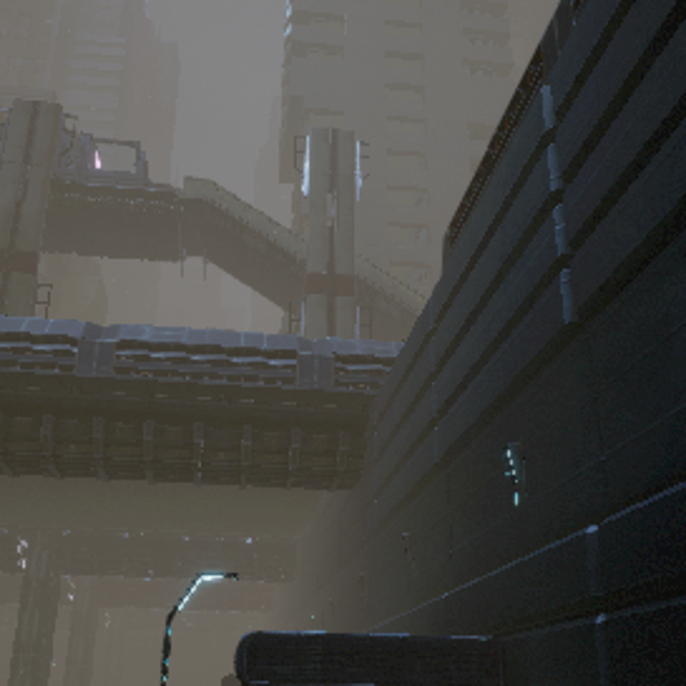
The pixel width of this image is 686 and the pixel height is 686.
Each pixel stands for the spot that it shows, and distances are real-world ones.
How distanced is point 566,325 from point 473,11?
62.4 m

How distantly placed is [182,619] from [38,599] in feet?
115

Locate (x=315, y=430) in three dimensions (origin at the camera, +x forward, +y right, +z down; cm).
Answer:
(2250, -81, 254)

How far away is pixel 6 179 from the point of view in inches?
1420

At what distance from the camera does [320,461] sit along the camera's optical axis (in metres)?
22.2

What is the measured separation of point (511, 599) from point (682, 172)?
5.94 metres

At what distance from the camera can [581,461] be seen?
30.9ft

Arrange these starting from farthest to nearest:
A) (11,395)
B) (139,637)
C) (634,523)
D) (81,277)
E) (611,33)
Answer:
1. (81,277)
2. (139,637)
3. (11,395)
4. (611,33)
5. (634,523)

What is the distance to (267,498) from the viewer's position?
3280 cm

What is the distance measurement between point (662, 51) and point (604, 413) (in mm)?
3715

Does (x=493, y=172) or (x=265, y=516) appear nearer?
(x=493, y=172)

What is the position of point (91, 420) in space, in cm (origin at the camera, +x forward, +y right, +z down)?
(2176, -694, 220)

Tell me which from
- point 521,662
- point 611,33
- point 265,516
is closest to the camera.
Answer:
point 611,33

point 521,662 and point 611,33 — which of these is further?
point 521,662

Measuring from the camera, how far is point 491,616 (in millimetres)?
11363

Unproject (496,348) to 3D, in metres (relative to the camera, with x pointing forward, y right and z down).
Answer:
(12.41, 2.32, 0.12)

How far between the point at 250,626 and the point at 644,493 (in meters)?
69.1

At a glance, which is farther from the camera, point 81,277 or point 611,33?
point 81,277

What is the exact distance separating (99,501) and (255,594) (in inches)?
906

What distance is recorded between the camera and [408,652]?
10542mm

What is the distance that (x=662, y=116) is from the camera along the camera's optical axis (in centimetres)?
794

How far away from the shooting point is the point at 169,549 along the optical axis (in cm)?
3965

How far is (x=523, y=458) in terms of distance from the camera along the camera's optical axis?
11234mm
